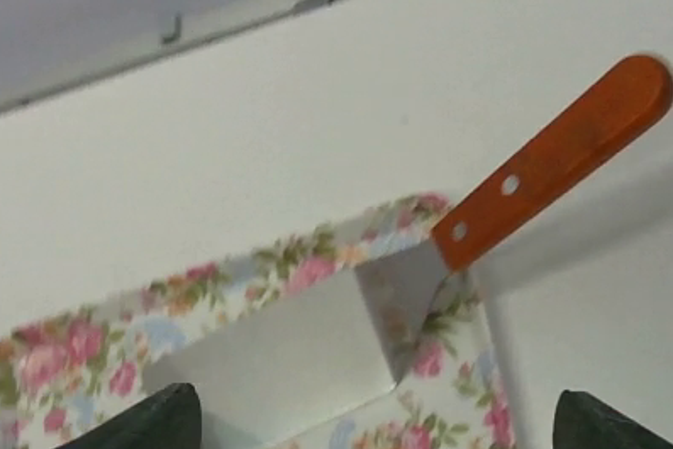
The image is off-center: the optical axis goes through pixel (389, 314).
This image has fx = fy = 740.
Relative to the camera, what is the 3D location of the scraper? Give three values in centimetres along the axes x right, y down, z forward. (-4.2, 2.3, 37.7)
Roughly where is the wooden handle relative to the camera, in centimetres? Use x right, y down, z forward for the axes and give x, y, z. (8.3, -7.5, 26.3)
